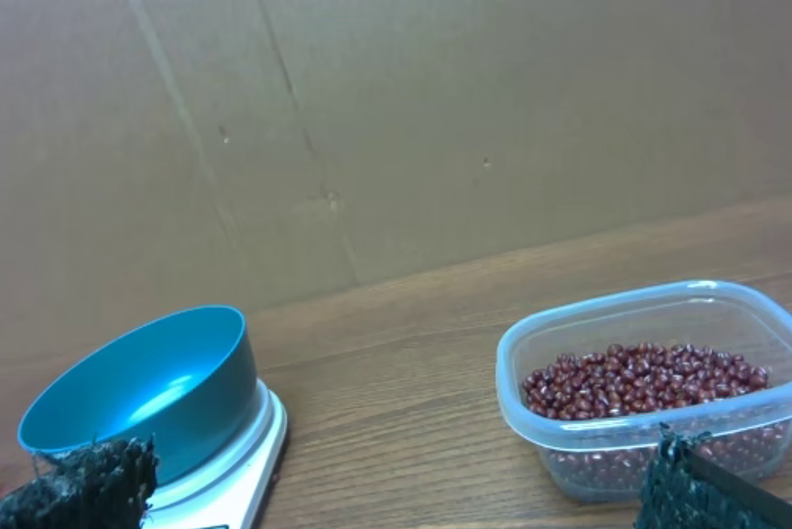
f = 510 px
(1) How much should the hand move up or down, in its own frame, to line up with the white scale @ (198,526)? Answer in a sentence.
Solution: Move the gripper 21.1 cm down.
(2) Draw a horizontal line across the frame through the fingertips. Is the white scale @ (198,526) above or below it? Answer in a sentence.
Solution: In the frame, the white scale @ (198,526) is below the fingertips.
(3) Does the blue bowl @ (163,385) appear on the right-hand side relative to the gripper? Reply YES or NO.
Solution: NO.
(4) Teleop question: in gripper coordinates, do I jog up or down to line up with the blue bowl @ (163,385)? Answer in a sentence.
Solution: It's down.
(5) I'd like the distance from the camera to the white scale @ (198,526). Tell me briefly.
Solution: Roughly 32.8 cm from the viewpoint.
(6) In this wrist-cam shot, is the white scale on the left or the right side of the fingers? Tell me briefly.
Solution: Should be left.
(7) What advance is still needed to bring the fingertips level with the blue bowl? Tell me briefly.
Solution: 29.8 cm more.
